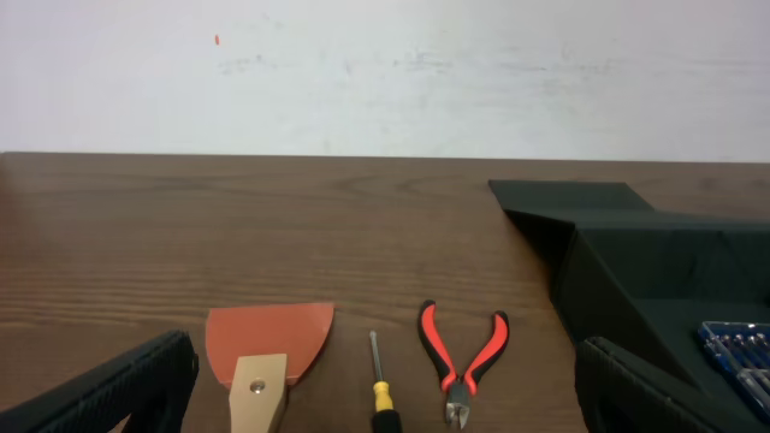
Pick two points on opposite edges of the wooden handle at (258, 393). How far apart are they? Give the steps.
Physical size: about 3.5 cm
Edge pixels: (230, 393), (285, 393)
Size in the image = 285 - 230 = 55 px
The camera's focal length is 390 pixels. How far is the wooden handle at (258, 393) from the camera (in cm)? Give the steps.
Depth = focal length * physical size / size in the image = 390 * 3.5 / 55 = 24.8 cm
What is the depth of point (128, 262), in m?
0.39
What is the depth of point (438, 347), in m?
0.30
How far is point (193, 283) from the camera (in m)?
0.36
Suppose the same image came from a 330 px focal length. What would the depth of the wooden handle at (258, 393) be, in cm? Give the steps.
Depth = focal length * physical size / size in the image = 330 * 3.5 / 55 = 21.0 cm
